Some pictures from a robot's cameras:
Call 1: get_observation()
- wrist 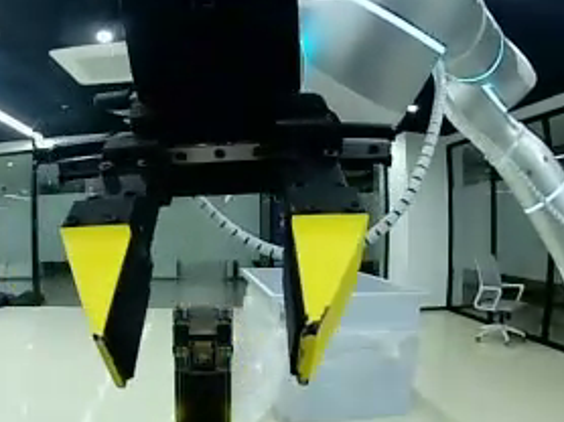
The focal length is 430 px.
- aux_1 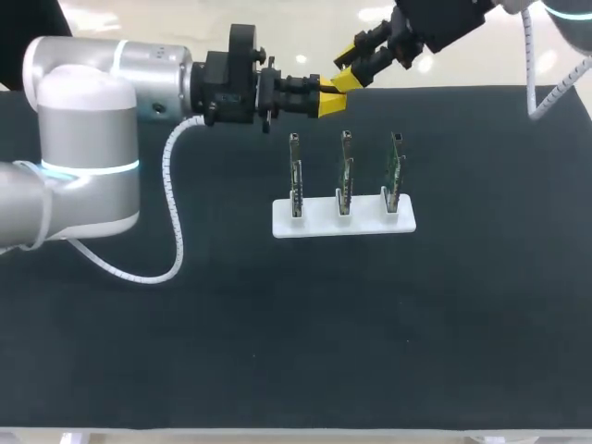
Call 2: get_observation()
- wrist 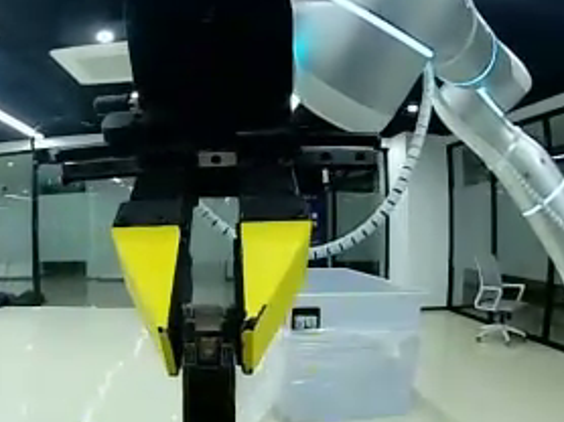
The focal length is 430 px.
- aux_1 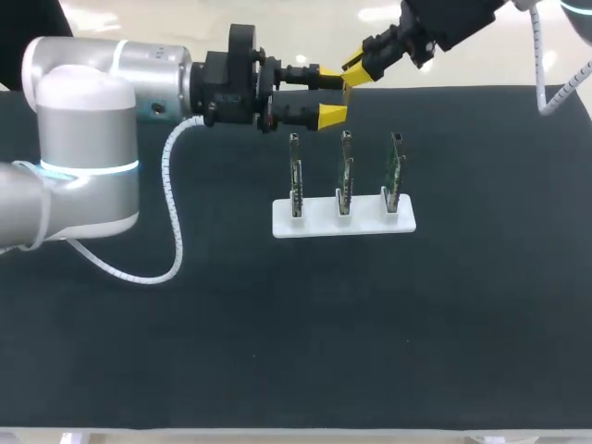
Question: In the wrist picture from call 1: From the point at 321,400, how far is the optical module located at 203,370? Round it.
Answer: 246 cm.

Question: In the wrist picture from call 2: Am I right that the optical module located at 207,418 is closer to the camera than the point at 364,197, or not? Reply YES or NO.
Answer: YES.

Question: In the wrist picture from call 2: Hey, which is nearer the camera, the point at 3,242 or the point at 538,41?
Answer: The point at 538,41.

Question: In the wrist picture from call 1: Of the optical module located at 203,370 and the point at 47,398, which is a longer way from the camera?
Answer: The point at 47,398.

